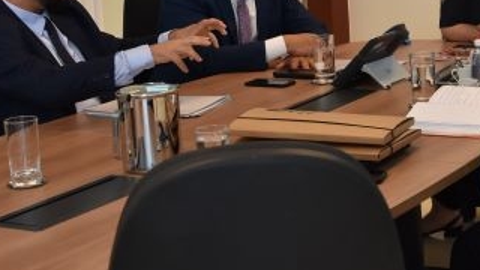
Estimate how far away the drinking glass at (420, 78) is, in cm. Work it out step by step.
Opposite edges: (421, 51), (423, 101)
Real size: about 14.3 cm
Size in the image = sqrt((423 - 421)^2 + (101 - 51)^2) = 50 px
Focal length: about 990 px
Depth = focal length * real size / size in the image = 990 * 14.3 / 50 = 283.1 cm
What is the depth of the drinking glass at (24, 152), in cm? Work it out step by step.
Opposite edges: (20, 115), (27, 188)
Real size: about 15.6 cm
Size in the image = sqrt((27 - 20)^2 + (188 - 115)^2) = 73 px
Depth = focal length * real size / size in the image = 990 * 15.6 / 73 = 211.6 cm
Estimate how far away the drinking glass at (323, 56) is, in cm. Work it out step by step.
Opposite edges: (323, 34), (325, 84)
Real size: about 15.1 cm
Size in the image = sqrt((325 - 323)^2 + (84 - 34)^2) = 50 px
Depth = focal length * real size / size in the image = 990 * 15.1 / 50 = 299.0 cm
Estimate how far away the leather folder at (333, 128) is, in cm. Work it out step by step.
Opposite edges: (233, 120), (405, 132)
Real size: about 36.7 cm
Size in the image = sqrt((405 - 233)^2 + (132 - 120)^2) = 172 px
Depth = focal length * real size / size in the image = 990 * 36.7 / 172 = 211.2 cm
